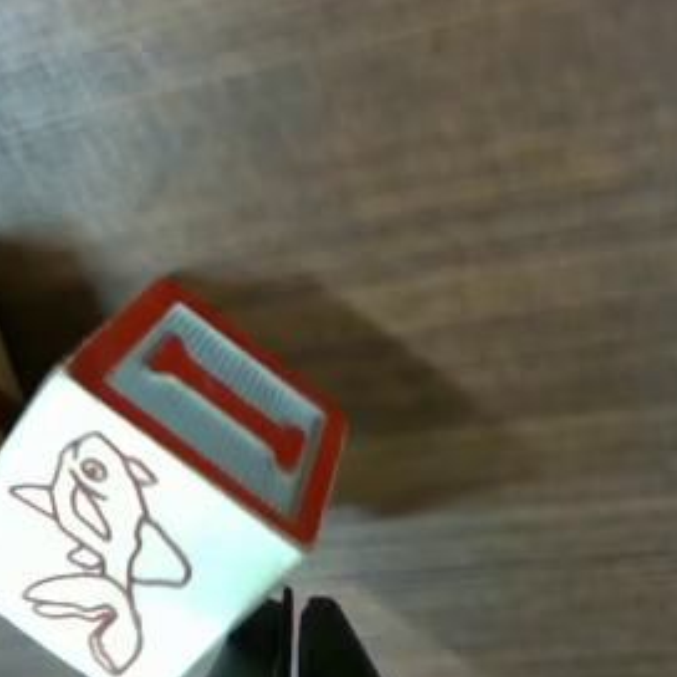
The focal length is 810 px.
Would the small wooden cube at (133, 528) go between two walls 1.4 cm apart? no
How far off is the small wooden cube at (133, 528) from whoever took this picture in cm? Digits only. 7.9
